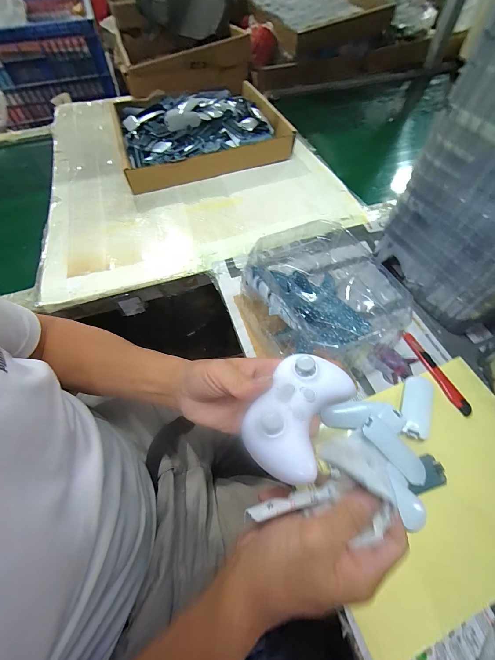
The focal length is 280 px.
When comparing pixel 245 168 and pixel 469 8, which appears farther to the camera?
pixel 469 8

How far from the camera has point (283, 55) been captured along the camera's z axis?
894 millimetres

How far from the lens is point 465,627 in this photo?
0.828 ft

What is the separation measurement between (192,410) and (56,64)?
1.686 meters

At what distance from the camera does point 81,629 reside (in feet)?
0.797

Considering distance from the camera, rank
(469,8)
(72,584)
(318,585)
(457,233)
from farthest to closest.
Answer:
(469,8) > (457,233) > (72,584) > (318,585)

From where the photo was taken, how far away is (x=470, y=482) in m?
0.317

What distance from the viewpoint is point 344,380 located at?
0.842ft

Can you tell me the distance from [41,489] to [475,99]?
527 millimetres

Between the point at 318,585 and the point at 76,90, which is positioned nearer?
the point at 318,585

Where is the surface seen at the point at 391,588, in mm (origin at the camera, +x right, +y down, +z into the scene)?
(142, 256, 276)

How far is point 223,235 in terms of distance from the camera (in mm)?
529

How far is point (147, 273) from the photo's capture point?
1.564 ft

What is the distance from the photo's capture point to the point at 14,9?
1308 millimetres

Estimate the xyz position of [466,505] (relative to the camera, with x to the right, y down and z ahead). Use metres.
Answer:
(0.240, 0.194, 0.307)

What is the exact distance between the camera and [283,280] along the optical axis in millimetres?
388

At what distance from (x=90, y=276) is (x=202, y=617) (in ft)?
1.539

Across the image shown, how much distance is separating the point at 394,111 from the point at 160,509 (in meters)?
1.407

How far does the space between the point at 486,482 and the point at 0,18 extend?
2397mm

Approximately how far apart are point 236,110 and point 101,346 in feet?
2.282

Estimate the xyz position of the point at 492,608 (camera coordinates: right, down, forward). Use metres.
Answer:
(0.226, 0.257, 0.257)

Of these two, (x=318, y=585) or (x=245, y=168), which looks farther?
(x=245, y=168)

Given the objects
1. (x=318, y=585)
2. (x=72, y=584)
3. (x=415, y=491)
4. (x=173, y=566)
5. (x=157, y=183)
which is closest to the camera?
(x=318, y=585)
